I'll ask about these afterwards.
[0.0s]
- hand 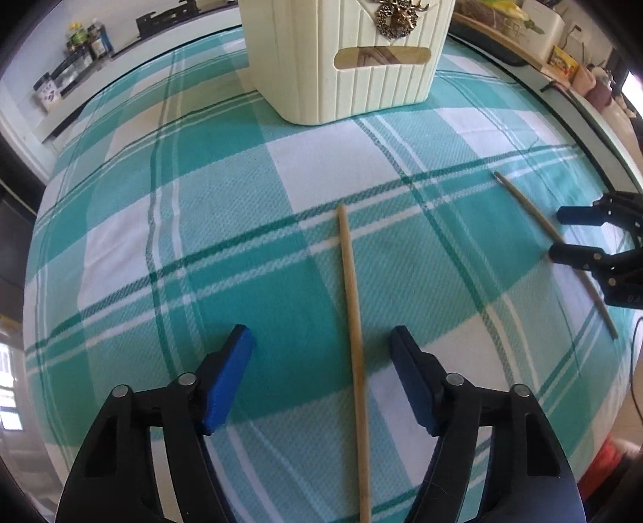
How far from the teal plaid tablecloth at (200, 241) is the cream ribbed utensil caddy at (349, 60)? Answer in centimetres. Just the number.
15.9

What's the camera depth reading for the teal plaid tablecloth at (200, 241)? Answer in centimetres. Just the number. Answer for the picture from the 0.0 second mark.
13.9

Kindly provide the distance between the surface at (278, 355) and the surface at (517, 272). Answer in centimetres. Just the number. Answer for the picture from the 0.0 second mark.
16.1

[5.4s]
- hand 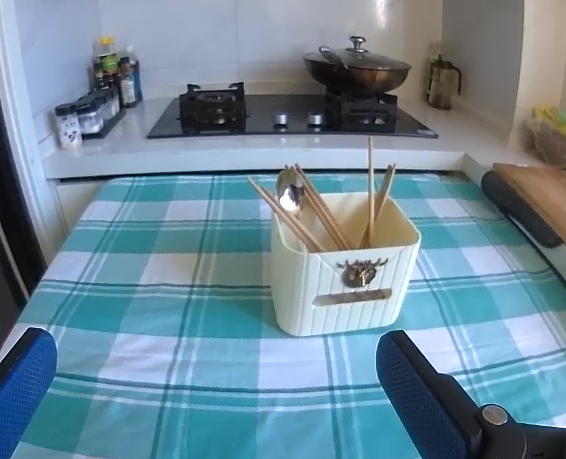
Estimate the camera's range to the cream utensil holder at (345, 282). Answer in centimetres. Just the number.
40.8

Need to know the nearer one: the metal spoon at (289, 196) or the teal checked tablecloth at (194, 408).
teal checked tablecloth

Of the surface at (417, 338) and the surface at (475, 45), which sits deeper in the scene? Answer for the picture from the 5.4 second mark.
surface at (475, 45)

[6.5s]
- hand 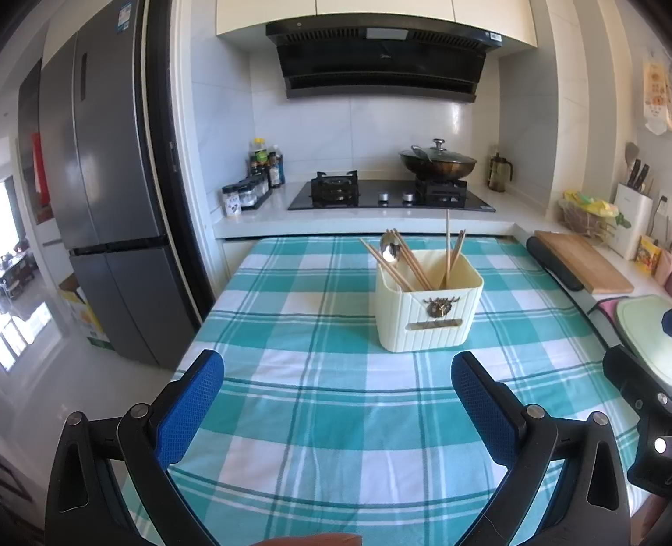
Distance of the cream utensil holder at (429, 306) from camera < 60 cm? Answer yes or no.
Yes

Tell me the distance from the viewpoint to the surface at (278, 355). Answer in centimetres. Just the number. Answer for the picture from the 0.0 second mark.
11.6

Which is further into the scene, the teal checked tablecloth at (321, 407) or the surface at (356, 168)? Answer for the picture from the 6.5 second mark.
surface at (356, 168)

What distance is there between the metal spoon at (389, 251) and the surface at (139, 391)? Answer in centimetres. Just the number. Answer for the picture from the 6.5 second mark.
149.6

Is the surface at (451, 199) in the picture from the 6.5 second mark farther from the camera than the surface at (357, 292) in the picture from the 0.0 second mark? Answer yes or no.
Yes

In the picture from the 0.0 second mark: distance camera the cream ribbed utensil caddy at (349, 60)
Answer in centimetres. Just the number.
12.8

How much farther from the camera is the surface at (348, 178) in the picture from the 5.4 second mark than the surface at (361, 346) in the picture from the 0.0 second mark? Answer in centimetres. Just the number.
70.5

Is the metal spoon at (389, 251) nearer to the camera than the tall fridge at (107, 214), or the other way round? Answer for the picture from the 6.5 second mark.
metal spoon

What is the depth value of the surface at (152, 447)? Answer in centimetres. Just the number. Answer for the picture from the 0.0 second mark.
9.1

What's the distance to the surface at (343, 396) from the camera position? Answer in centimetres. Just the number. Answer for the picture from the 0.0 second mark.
10.9

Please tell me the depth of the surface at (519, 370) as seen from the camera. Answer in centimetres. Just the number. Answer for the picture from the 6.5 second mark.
36.2

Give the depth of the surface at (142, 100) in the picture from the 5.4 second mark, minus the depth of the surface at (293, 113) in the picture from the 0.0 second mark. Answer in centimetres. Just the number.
105.8

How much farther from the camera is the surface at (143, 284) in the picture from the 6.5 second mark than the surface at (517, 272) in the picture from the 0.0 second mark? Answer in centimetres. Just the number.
79.5

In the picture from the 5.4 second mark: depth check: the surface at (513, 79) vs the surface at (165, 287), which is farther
surface at (513, 79)

